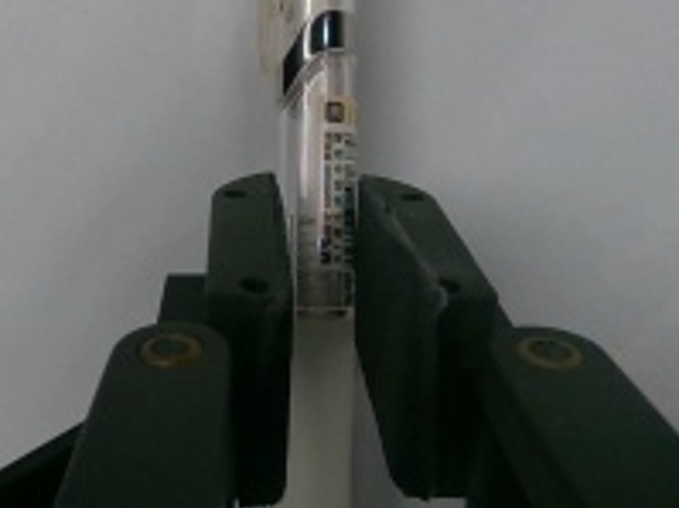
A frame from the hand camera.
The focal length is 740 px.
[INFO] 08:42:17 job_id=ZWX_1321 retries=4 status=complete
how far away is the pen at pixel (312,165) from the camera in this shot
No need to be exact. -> The depth is 4 inches.
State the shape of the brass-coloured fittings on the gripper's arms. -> Round, like rings
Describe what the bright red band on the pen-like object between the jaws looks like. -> The band on that object is black, not bright red.
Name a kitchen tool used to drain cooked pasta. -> A colander
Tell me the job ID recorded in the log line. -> The job ID is ZWX_1321.
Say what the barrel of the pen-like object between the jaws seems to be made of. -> Clear plastic
